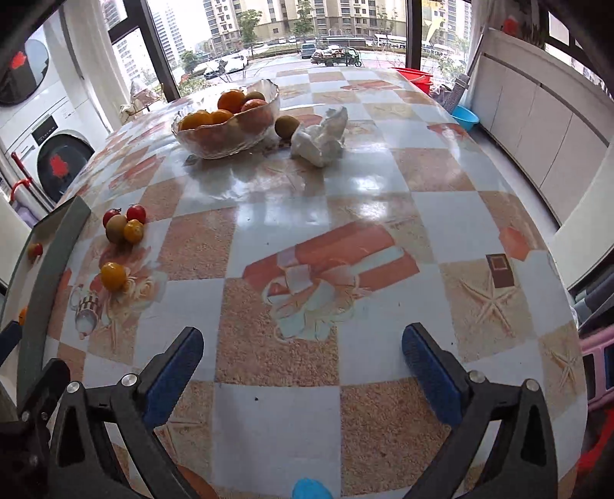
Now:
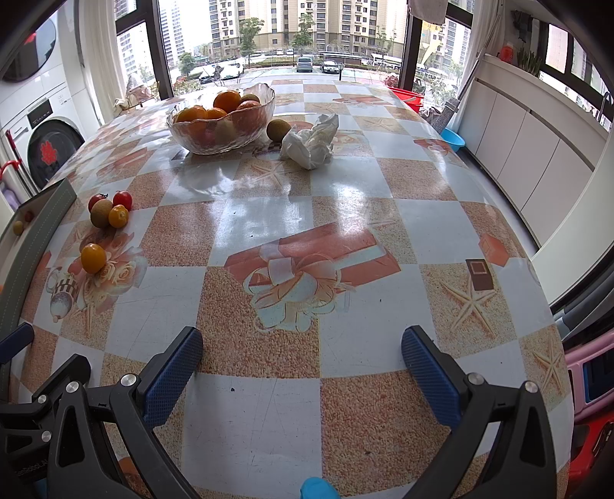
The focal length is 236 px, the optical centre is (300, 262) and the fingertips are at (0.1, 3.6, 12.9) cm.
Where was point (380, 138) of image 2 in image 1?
[392, 127]
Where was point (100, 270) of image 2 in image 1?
[121, 287]
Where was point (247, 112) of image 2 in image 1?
[252, 113]
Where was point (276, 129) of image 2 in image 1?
[285, 125]
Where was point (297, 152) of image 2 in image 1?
[307, 151]
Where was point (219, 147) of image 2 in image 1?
[228, 150]
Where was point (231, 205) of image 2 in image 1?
[245, 211]
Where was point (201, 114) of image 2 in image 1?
[205, 119]
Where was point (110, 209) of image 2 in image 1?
[124, 224]
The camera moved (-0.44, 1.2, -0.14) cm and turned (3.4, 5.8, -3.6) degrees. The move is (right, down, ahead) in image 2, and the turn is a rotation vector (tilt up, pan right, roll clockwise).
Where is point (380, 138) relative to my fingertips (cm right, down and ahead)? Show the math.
Match in image 1: (392, 127)
Lens distortion: too large to triangulate
Depth ≈ 23.4 cm
Right of the camera ≈ 9.2 cm
Down from the camera ≈ -14.2 cm
From the fingertips = (right, down, depth) − fingertips = (9.2, -14.2, 23.4) − (0.1, 3.6, 12.9) = (9.1, -17.8, 10.5) cm
Would closing now pinch that exact spot? no
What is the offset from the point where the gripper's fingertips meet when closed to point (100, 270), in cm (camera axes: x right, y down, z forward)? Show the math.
Match in image 1: (121, 287)
Lens distortion: too large to triangulate
Depth ≈ 13.6 cm
Right of the camera ≈ -15.7 cm
Down from the camera ≈ 0.6 cm
From the fingertips = (right, down, depth) − fingertips = (-15.7, 0.6, 13.6) − (0.1, 3.6, 12.9) = (-15.8, -3.0, 0.7) cm
Would closing now pinch that exact spot? no
